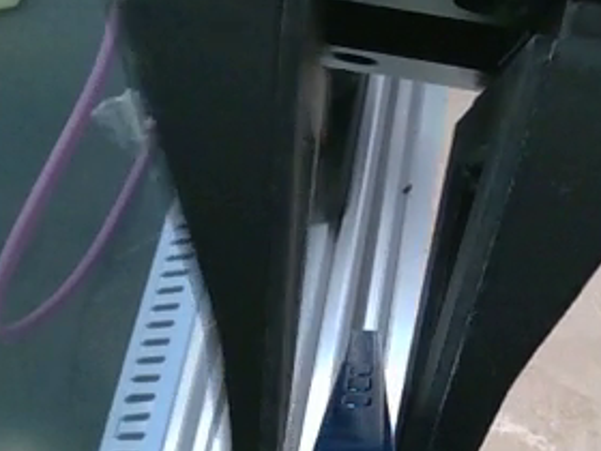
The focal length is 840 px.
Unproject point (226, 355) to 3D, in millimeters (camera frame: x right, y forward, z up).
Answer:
(-9, 105, -16)

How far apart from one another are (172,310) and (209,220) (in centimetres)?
38.0

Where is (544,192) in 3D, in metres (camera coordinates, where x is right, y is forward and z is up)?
(0.027, 0.093, 0.004)

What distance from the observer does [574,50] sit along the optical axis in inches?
3.44

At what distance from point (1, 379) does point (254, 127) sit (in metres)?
0.45

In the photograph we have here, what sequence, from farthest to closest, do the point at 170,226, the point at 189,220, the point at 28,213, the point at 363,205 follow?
the point at 28,213, the point at 170,226, the point at 363,205, the point at 189,220

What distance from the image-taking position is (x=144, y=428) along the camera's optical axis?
43.3 centimetres

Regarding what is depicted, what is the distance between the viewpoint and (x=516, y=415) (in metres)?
0.35

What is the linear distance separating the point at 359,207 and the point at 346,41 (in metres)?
0.33

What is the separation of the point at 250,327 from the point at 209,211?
15 mm

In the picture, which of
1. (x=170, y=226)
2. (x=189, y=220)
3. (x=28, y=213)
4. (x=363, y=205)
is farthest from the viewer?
(x=28, y=213)

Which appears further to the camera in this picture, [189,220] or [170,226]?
[170,226]

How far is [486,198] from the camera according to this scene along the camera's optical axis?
9.8cm

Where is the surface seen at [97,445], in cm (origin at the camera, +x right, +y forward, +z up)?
(-10.7, 44.1, -11.7)

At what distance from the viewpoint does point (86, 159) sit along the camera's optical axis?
0.58 m

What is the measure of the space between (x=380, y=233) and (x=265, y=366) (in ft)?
1.11

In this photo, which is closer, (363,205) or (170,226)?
(363,205)

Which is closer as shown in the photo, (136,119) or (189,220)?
(189,220)

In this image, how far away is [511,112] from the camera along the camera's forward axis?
0.10 meters

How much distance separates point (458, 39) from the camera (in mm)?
132

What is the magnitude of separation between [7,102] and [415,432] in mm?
619

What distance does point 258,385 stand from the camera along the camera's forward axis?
0.348ft

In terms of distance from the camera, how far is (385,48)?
5.26 inches
